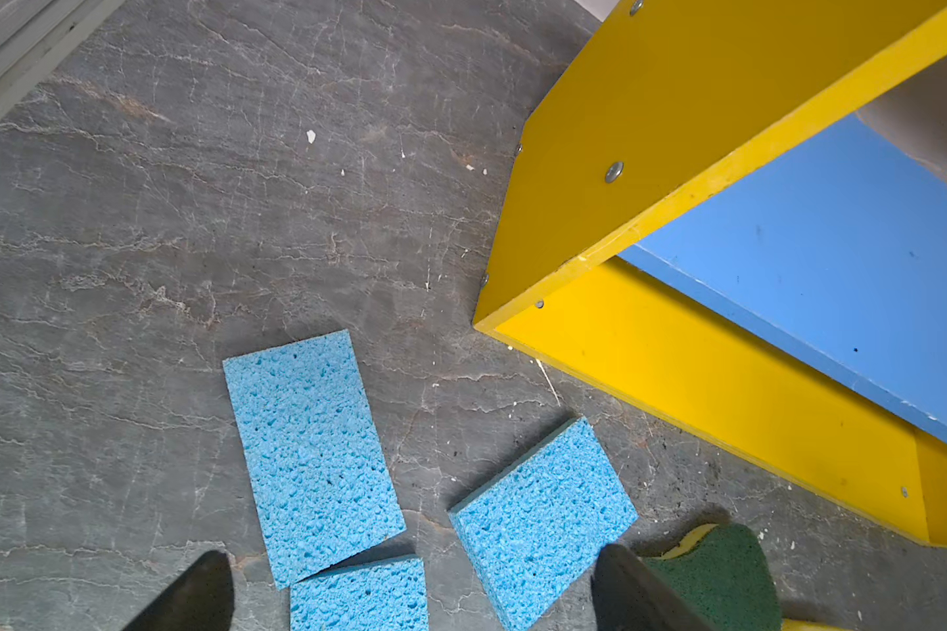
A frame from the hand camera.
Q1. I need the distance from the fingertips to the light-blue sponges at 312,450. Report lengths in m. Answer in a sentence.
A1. The distance from the fingertips to the light-blue sponges at 312,450 is 0.169 meters.

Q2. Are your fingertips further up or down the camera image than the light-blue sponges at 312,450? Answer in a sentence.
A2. The fingertips are further down in the camera image.

